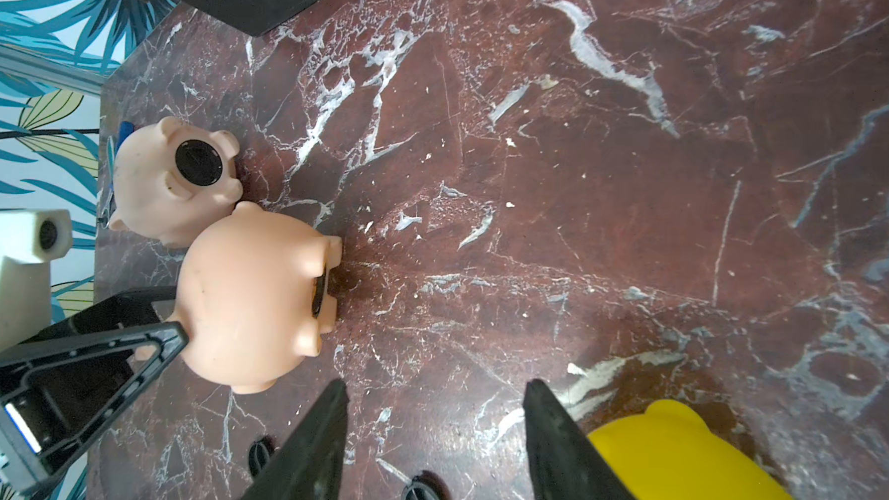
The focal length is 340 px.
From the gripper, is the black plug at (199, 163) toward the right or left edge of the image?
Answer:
Left
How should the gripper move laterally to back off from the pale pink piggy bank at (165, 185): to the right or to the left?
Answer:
Right
